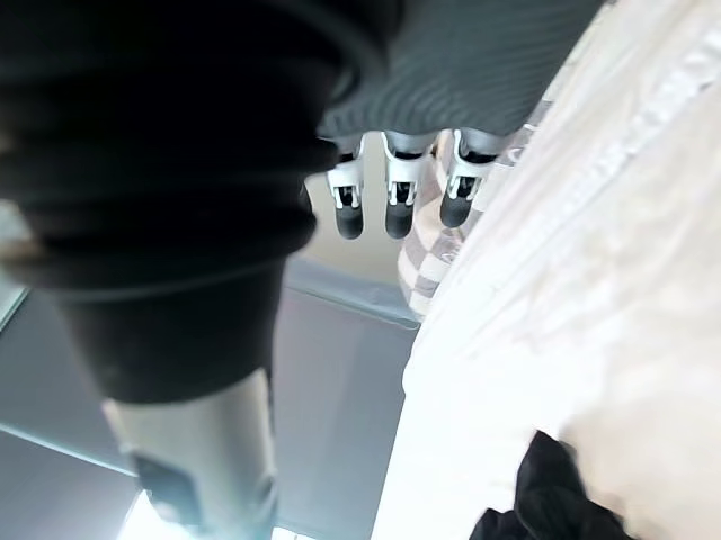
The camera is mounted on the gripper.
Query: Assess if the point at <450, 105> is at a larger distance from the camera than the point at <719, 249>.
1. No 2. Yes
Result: 1
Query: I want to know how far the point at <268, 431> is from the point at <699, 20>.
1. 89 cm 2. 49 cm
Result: 2
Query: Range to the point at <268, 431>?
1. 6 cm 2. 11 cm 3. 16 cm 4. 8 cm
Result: 4
